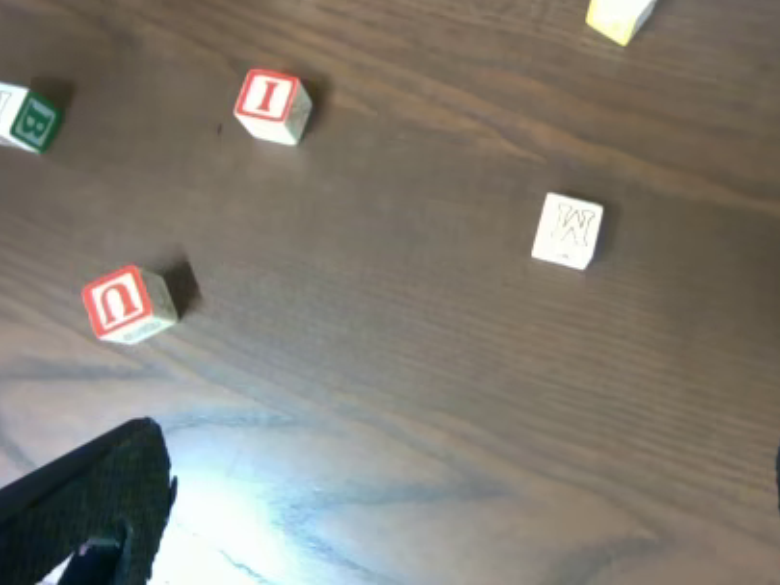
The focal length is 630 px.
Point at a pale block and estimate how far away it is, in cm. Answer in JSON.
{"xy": [571, 220], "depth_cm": 32.6}
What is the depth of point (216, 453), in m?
0.33
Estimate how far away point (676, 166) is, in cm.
36.3
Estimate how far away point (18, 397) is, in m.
0.34
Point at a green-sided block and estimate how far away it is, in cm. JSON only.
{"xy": [35, 126], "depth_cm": 36.8}
